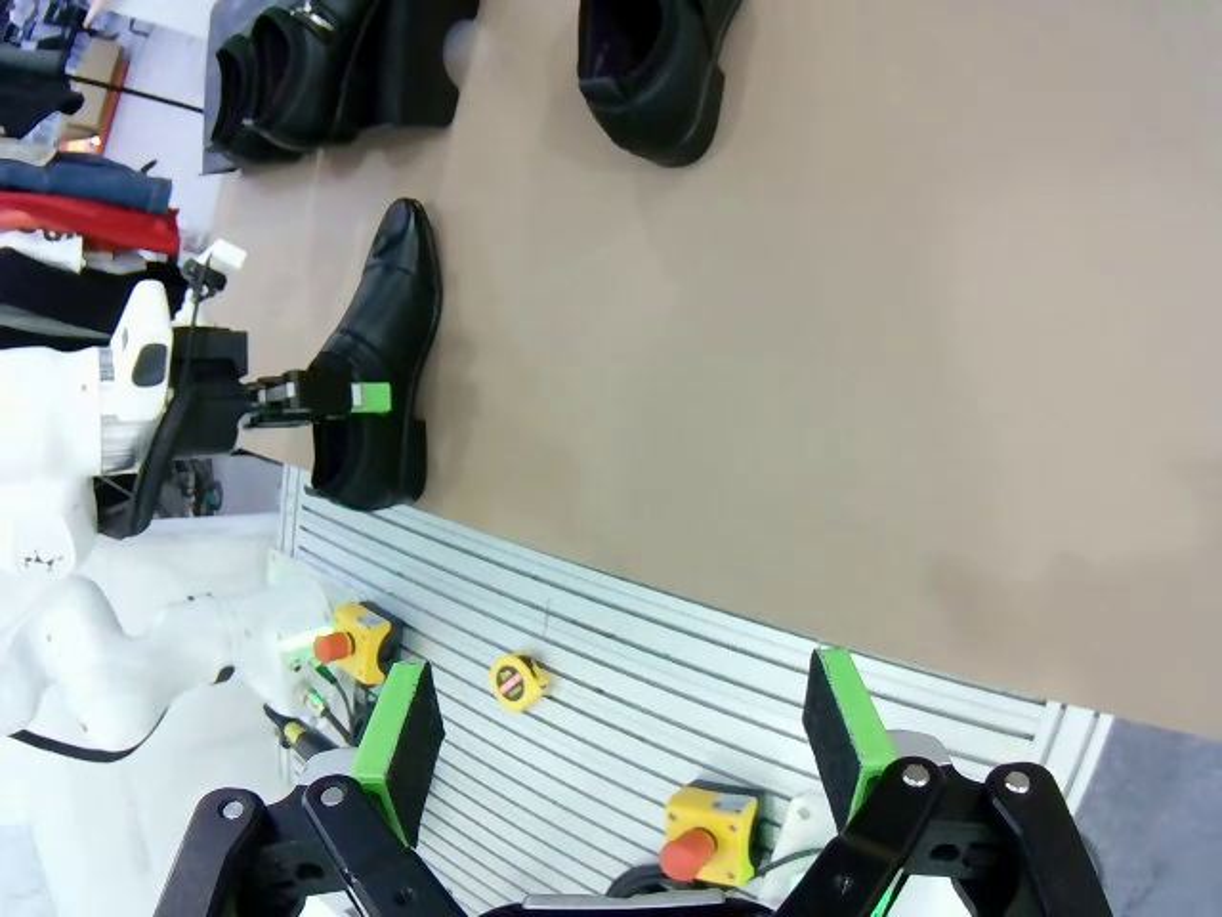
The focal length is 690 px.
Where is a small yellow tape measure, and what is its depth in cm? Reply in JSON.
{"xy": [512, 673], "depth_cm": 70.3}
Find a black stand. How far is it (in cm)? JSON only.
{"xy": [424, 73], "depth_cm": 52.5}
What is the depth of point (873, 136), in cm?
37.4
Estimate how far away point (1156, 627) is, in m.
0.293
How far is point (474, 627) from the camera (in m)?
0.757
